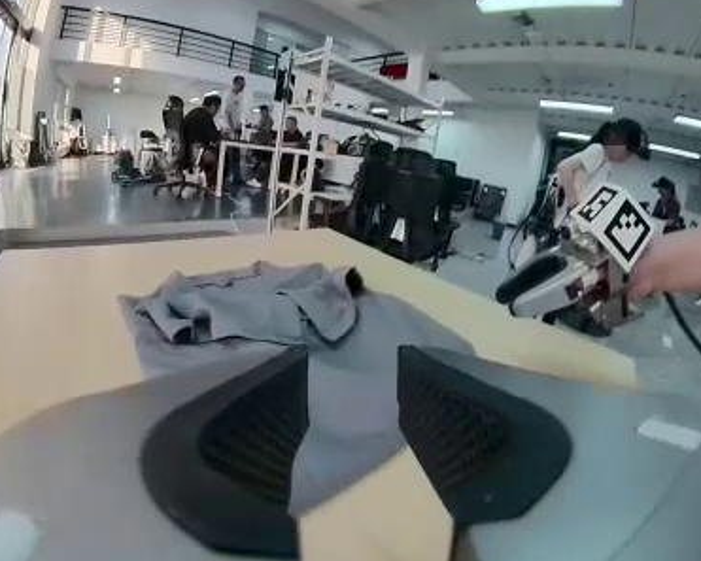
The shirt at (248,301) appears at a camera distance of 0.42 metres.
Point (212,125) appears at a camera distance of 2.84 metres.
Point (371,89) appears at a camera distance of 2.70 metres.
